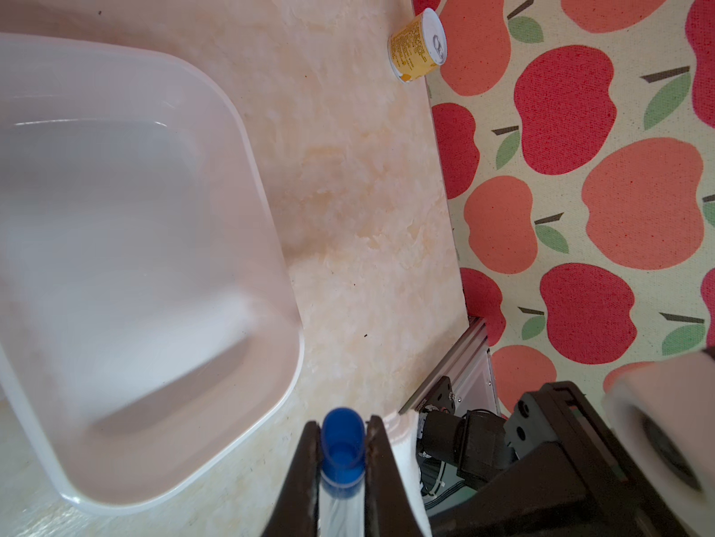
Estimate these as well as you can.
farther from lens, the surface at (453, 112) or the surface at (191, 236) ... the surface at (453, 112)
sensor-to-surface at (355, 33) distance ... 42 centimetres
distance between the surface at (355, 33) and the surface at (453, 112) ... 29 centimetres
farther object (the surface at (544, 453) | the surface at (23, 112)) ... the surface at (23, 112)
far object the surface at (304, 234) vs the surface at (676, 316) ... the surface at (676, 316)
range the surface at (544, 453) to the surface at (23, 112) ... 33 centimetres
